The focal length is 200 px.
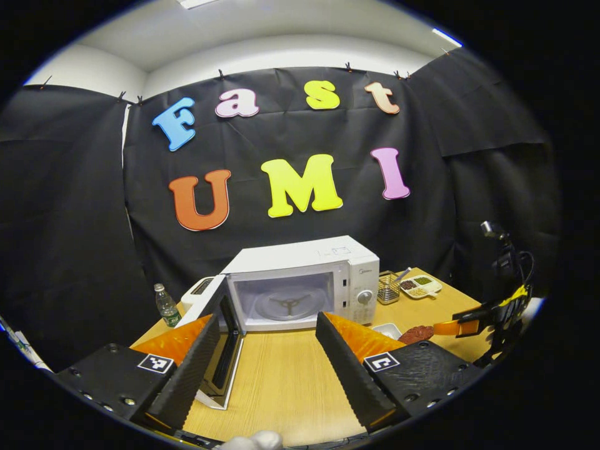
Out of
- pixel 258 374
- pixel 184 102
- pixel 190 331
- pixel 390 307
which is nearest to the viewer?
pixel 190 331

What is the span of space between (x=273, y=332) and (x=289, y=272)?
239 millimetres

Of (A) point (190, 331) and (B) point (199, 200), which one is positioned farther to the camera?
(B) point (199, 200)

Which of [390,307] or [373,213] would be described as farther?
[373,213]

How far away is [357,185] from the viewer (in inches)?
34.11

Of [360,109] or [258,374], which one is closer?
[258,374]

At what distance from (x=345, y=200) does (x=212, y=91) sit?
944 mm

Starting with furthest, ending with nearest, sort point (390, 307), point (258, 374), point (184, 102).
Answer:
point (184, 102)
point (390, 307)
point (258, 374)

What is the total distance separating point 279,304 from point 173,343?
55.9 centimetres

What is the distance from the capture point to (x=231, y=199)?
813mm

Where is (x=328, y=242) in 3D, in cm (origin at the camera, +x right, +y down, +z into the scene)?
(9.3, 6.3, 63.9)

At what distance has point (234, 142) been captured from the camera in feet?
2.639

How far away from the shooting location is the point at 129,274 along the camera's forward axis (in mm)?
625

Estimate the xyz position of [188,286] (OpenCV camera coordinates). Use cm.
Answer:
(-51.3, 33.2, 78.9)

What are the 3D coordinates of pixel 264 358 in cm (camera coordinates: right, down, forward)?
(-7.4, 37.5, 38.5)

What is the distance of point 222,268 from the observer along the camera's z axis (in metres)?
0.806

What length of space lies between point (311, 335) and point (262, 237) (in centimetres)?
50.4

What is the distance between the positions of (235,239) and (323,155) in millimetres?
575

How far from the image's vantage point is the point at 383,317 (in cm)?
49.6

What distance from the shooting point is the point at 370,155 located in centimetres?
86.3

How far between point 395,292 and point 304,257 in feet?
1.164

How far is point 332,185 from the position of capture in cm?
86.3

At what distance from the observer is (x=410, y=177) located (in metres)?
0.874
